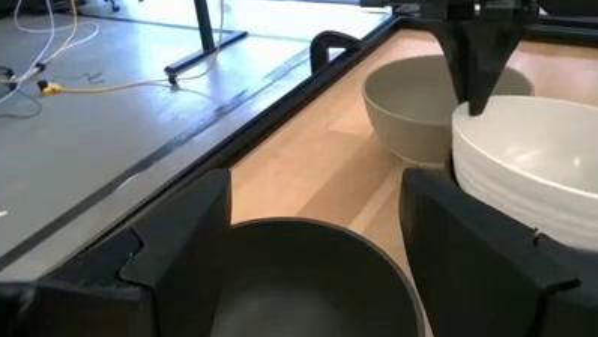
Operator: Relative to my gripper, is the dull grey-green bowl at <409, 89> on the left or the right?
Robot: Right
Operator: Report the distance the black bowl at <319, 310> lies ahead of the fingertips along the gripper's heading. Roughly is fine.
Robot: About 14 cm
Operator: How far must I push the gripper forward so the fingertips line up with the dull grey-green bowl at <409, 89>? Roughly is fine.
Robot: About 39 cm
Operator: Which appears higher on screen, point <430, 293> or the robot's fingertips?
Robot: The robot's fingertips
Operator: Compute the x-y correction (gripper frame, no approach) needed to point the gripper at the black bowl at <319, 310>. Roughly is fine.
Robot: 2 cm right / 16 cm down
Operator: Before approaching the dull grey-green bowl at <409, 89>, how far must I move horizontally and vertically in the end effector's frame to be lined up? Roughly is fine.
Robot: 13 cm right / 10 cm down
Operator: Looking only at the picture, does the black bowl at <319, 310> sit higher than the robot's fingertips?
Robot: No
